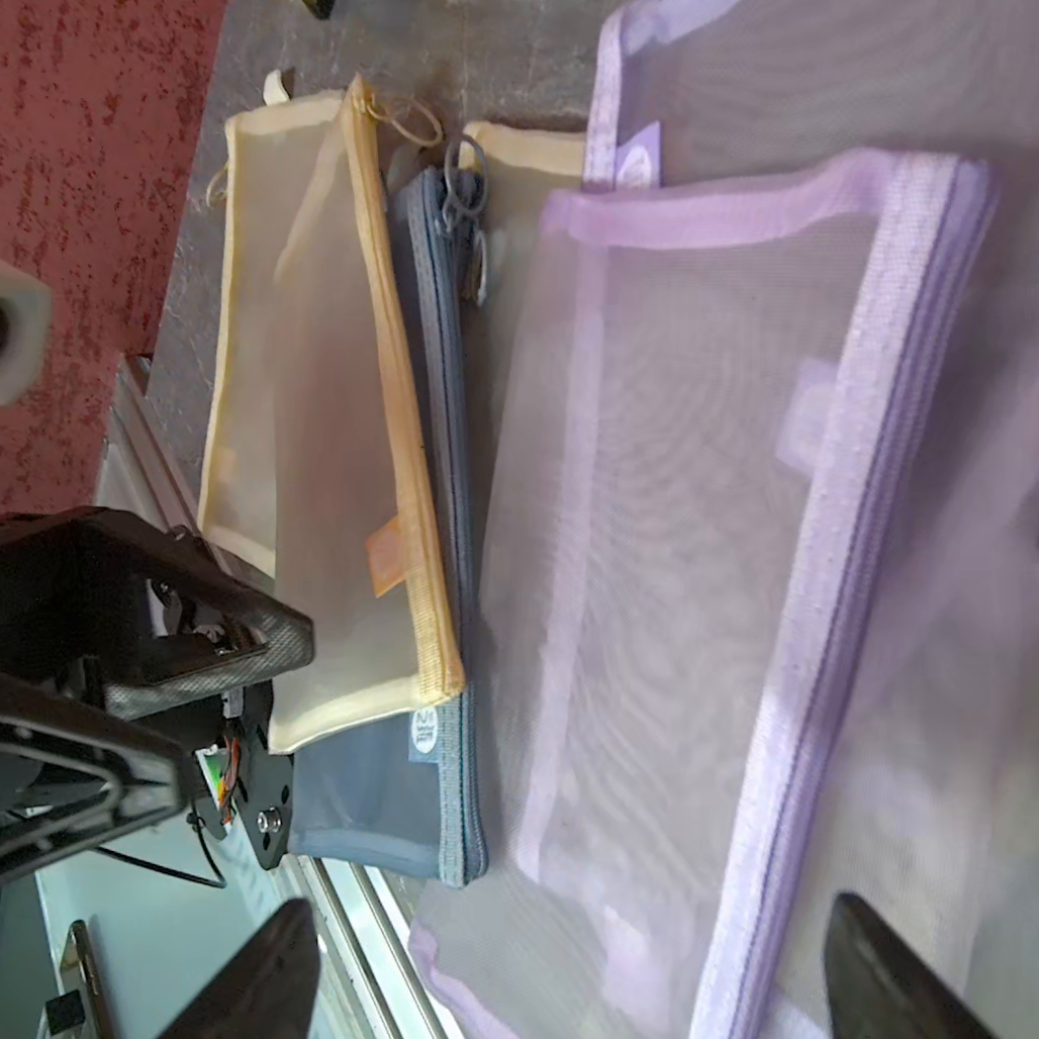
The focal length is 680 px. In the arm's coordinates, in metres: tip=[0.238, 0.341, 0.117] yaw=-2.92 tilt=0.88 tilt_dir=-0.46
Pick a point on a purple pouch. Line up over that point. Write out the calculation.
Purple pouch: at (672, 552)
Where the gripper would land: (753, 842)
Error right in the image ~ -0.026 m
Error up in the image ~ 0.055 m
Image right, in the arm's axes = (cos(yaw), sin(yaw)) = (cos(-2.92), sin(-2.92)) = (-0.976, -0.220)
Image up, in the arm's axes = (-sin(yaw), cos(yaw)) = (0.220, -0.976)
Move = error right * image right + error up * image up = -0.026 * (-0.976, -0.220) + 0.055 * (0.220, -0.976) = (0.037, -0.048) m
New position = tip + move = (0.238, 0.341) + (0.037, -0.048) = (0.275, 0.293) m
Length of the move = sqrt(0.037**2 + (-0.048)**2) = 0.061 m
Lined up before the move (within 0.02 m)? 0.061 >= 0.02, so no
